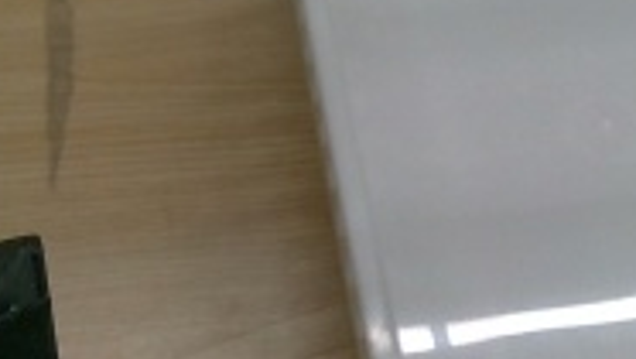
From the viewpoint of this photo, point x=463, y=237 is 9.0 in away.
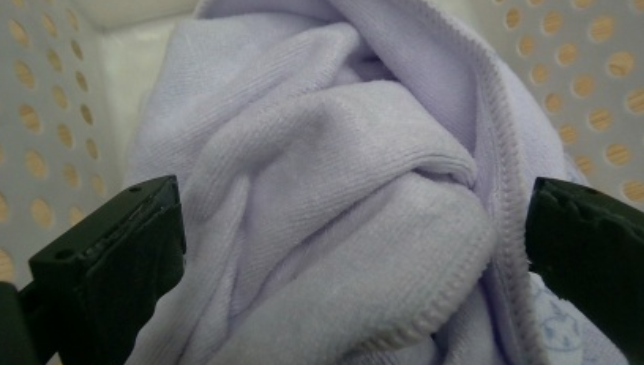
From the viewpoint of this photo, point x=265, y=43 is 4.9 in away.
